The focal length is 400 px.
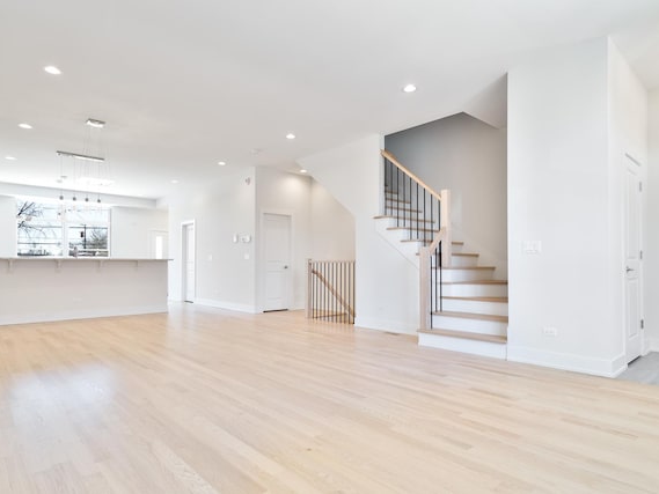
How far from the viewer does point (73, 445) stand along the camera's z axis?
7.03 feet

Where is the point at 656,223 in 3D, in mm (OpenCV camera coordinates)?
(3679, -260, 4660)

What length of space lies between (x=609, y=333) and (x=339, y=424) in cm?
264

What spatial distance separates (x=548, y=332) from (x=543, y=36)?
8.84 feet

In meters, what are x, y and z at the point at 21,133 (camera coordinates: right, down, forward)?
(-4.60, -1.69, 5.77)

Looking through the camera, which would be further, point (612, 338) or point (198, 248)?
point (198, 248)

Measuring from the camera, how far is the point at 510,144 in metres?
4.22

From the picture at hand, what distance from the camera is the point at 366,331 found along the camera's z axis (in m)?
5.94

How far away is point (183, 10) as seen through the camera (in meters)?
2.99

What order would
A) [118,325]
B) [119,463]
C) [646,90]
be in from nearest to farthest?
[119,463] → [646,90] → [118,325]

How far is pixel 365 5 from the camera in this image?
3018 millimetres

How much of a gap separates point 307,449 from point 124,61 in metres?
3.74

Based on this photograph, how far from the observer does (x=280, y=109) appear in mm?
5054

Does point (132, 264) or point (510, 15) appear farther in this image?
point (132, 264)

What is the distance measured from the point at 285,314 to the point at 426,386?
481 centimetres

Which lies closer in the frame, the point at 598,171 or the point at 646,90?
the point at 598,171

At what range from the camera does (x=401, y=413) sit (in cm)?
269

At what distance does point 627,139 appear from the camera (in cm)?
410

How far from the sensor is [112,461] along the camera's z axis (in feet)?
6.52

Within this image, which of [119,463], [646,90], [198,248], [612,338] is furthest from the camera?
[198,248]

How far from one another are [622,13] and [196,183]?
847cm

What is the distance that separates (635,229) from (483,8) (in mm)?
2900

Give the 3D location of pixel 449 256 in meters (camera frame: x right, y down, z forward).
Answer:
(1.54, 0.12, 5.20)
